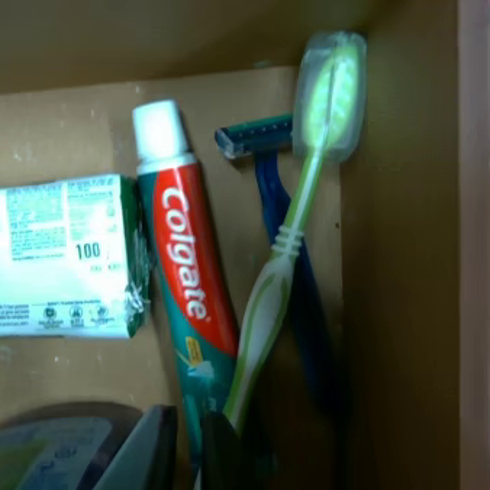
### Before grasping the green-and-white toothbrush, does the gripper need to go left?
no

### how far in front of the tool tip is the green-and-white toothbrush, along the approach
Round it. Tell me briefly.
0.08 m.

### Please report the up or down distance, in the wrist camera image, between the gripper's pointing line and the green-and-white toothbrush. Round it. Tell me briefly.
A correction of 0.06 m up.

